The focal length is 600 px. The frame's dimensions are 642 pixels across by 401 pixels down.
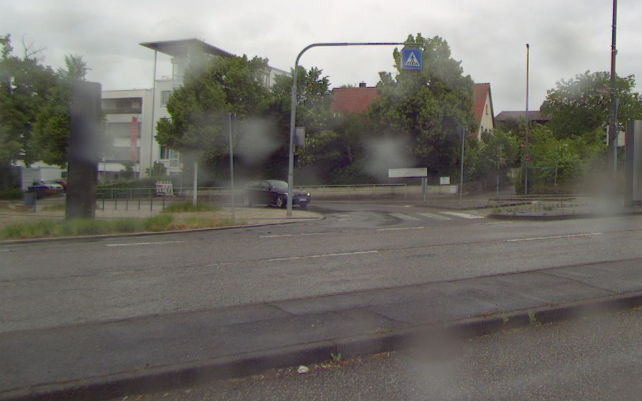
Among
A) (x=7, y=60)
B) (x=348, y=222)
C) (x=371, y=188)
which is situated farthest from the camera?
(x=7, y=60)

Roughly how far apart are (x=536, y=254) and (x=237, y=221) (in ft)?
27.8

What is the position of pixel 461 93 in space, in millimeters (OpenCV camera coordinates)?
(10145, -7474, 42716)

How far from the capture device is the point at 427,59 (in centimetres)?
4250

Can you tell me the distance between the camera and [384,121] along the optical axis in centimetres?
4556

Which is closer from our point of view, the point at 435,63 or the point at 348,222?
the point at 348,222

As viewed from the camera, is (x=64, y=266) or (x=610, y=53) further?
(x=610, y=53)

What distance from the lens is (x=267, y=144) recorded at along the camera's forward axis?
48463 millimetres

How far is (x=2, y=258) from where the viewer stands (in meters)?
9.39

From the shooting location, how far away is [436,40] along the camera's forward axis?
43.1m

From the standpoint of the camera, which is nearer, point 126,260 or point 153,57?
point 126,260

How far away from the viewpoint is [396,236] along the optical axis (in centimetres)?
1169

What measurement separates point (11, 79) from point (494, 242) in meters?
58.2

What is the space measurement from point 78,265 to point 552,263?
6.40 meters

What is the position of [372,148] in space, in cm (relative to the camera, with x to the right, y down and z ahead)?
(402, -389, 4632)

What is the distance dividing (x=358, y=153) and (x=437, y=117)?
321 inches

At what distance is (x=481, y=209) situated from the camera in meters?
19.7

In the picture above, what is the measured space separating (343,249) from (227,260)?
6.49 feet

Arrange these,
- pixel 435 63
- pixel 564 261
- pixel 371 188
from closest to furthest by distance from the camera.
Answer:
pixel 564 261
pixel 435 63
pixel 371 188

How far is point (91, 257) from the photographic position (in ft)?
30.8

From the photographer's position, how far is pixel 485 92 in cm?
6428

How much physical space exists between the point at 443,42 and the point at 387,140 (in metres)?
8.03

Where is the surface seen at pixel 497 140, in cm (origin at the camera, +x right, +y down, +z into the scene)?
(1471, -475, 4926)
